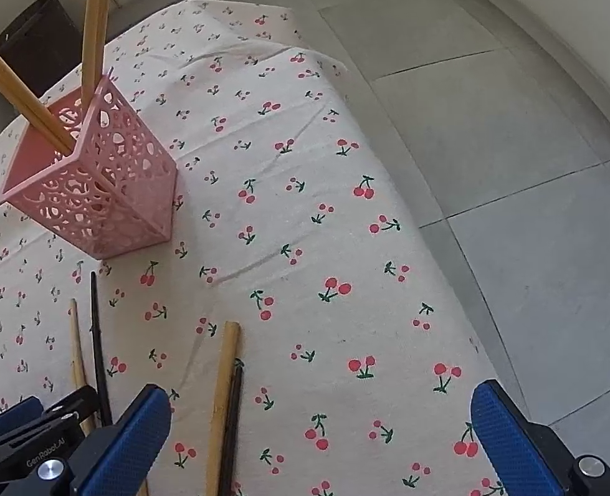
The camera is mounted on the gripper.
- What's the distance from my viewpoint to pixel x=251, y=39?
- approx. 323 millimeters
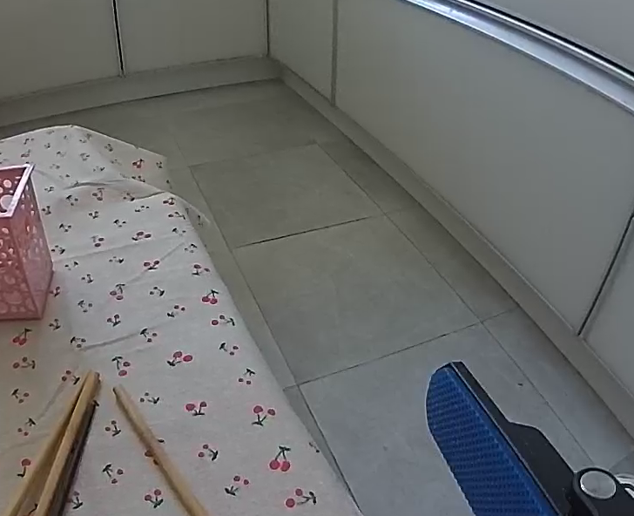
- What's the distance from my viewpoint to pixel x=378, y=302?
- approx. 808 millimeters
